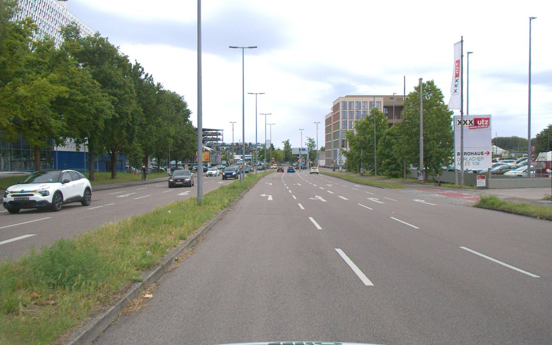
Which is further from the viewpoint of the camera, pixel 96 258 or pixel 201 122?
pixel 201 122

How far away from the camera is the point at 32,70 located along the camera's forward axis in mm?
34068

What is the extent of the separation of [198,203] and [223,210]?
1038 millimetres

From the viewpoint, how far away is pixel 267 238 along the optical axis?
1044 centimetres

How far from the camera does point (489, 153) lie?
126 feet

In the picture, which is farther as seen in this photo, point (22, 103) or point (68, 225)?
point (22, 103)

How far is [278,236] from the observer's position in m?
10.8

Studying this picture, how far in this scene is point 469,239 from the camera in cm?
1100

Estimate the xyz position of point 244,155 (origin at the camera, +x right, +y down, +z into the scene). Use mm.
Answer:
(-3381, -1236, 43425)

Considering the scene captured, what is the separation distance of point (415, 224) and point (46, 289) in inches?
438

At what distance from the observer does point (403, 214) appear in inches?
665

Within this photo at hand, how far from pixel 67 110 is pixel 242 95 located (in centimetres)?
1535

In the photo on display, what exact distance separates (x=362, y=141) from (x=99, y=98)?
44.0 meters

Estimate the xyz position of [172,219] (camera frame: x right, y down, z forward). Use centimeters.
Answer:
(-270, 118, 1163)

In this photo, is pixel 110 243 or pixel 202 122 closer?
pixel 110 243

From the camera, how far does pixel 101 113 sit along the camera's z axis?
40.0 metres

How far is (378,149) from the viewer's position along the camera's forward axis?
61023 mm

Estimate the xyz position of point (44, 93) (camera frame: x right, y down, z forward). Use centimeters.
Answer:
(-1450, -449, 2858)

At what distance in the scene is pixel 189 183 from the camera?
3811cm

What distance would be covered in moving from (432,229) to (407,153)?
37.2m

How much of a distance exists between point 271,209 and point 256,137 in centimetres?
5336

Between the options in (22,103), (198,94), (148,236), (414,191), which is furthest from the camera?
(414,191)

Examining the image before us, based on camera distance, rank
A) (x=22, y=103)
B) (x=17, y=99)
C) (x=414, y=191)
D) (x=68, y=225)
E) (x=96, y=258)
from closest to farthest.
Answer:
(x=96, y=258), (x=68, y=225), (x=17, y=99), (x=22, y=103), (x=414, y=191)
